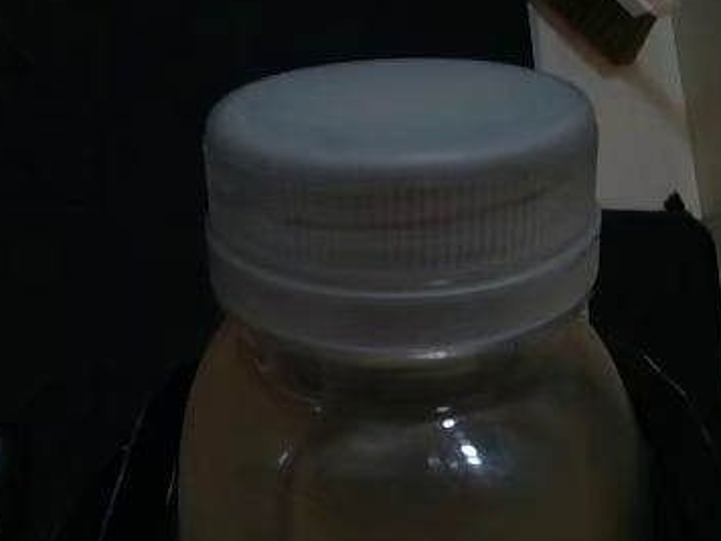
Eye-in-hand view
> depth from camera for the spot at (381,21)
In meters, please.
0.395 metres
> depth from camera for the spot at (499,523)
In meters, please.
0.067 metres
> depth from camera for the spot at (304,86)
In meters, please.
0.072 metres
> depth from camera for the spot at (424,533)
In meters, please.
0.066 metres
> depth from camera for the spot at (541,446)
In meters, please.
0.069 metres
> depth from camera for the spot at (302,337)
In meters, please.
0.065 metres
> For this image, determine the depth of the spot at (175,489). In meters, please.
0.074 metres
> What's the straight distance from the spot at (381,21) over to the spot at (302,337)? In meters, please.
0.355 metres
